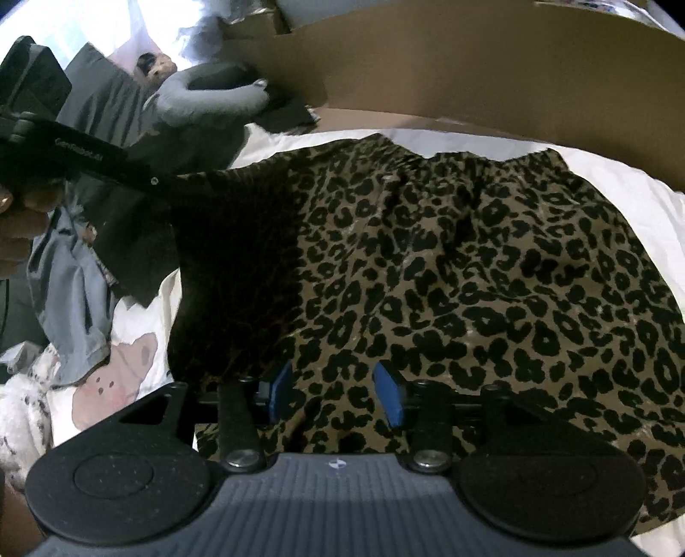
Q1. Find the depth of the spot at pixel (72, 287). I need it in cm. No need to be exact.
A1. about 44 cm

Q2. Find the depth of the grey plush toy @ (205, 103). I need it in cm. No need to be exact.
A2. about 52 cm

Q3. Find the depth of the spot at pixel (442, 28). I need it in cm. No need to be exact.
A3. about 33 cm

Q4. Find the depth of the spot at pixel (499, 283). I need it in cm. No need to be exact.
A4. about 25 cm

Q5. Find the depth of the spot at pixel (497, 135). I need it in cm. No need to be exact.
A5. about 40 cm

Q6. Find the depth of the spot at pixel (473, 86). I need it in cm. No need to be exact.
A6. about 38 cm

